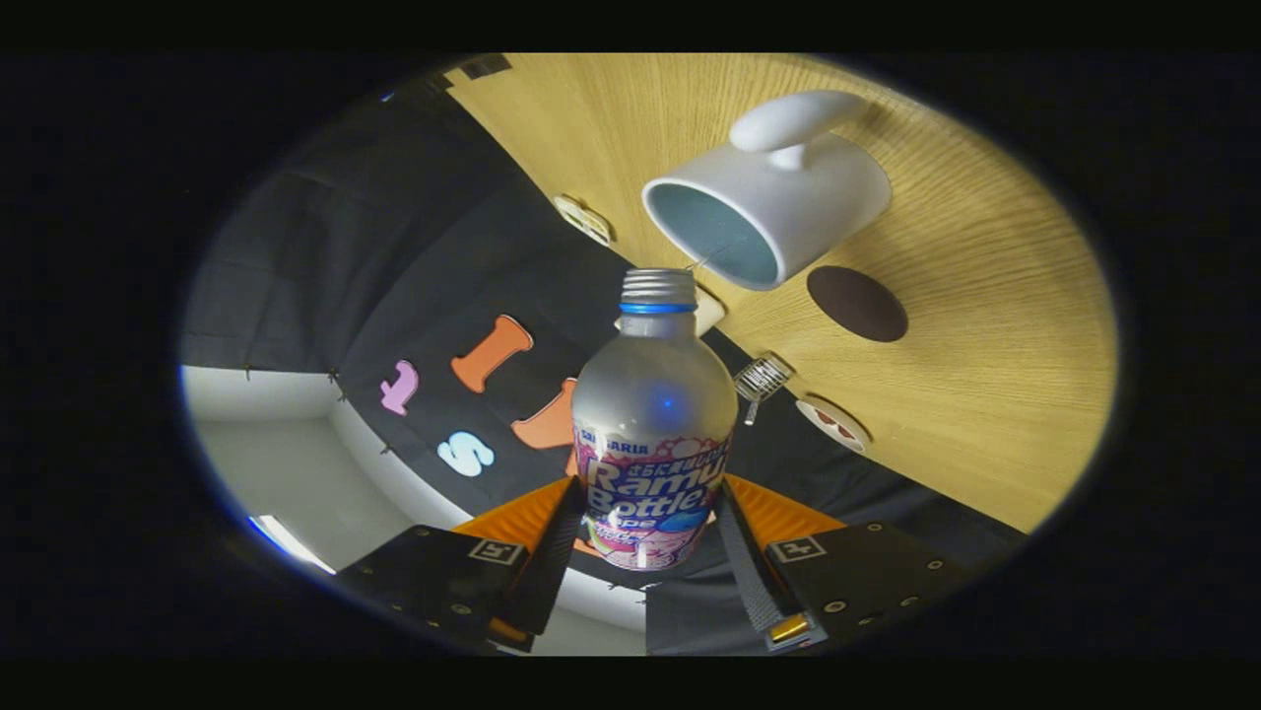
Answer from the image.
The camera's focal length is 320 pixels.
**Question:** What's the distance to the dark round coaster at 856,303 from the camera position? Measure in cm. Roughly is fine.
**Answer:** 22 cm.

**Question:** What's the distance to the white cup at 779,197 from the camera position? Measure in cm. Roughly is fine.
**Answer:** 8 cm.

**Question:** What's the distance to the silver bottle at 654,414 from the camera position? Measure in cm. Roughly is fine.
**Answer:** 10 cm.

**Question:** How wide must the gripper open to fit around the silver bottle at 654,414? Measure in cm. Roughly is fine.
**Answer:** 6 cm.

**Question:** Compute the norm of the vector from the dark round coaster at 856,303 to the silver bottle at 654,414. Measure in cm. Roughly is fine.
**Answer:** 23 cm.

